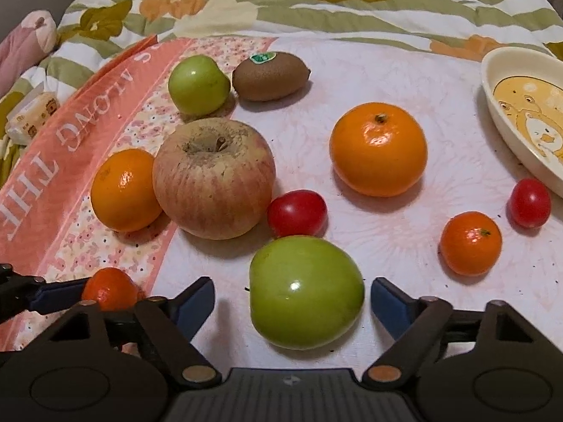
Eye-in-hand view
Which has the narrower real-world width, the green apple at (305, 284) or the small orange at (470, 246)? The small orange.
quick depth q: does the green apple need to go farther from the cam or closer to the cam to get to the duck-printed bowl at (550, 99)? Farther.
Seen from the camera, does the small orange at (470, 246) have to move closer or farther to get over to the duck-printed bowl at (550, 99)? Farther.
